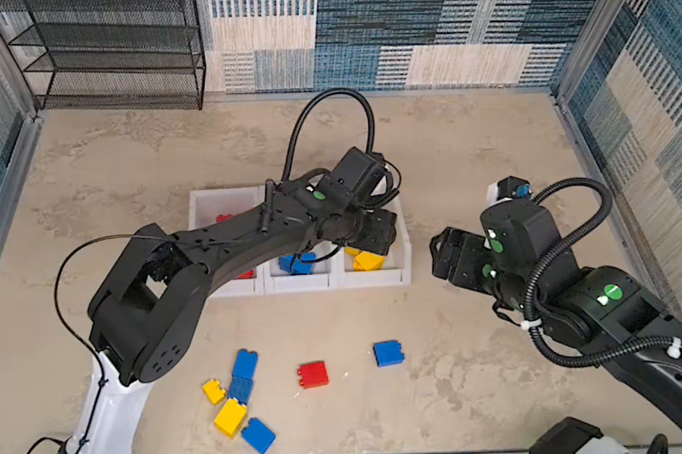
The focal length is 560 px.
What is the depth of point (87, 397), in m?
0.592
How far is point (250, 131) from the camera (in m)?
1.161
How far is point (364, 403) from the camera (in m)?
0.829
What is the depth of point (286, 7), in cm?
109.7
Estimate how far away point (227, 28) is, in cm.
113.4
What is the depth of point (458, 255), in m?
0.679
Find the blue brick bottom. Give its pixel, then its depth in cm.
(257, 433), 80.2 cm
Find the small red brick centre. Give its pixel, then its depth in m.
(310, 375), 0.850 m
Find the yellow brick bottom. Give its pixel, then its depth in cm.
(229, 420), 79.4 cm
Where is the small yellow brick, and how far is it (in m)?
(213, 392), 0.831 m
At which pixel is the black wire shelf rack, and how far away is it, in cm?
(84, 25), 111.6 cm
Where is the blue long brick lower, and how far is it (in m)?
(246, 361), 0.863 m
